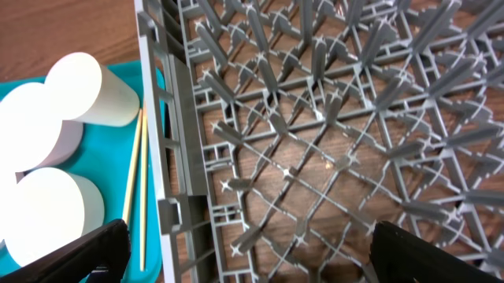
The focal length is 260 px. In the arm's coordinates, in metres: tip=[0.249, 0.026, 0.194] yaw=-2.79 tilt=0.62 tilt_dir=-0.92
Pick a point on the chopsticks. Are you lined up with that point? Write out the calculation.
Chopsticks: at (131, 178)
Going straight down, the gripper lands at: (287, 198)
Gap right in the picture ≈ -0.197 m
Gap up in the picture ≈ 0.022 m
Picture right, in the arm's axes = (cos(yaw), sin(yaw)) = (cos(-2.79), sin(-2.79)) = (-0.939, -0.344)
Picture up, in the arm's axes = (-sin(yaw), cos(yaw)) = (0.344, -0.939)
Move = gap right × picture right + gap up × picture up = -0.197 × (-0.939, -0.344) + 0.022 × (0.344, -0.939) = (0.193, 0.047) m
Target = tip + move = (0.249, 0.026) + (0.193, 0.047) = (0.442, 0.073) m
Length of the move = √(0.193² + 0.047²) = 0.199 m
Lined up (within 0.02 m)? 0.199 ≥ 0.02, so no
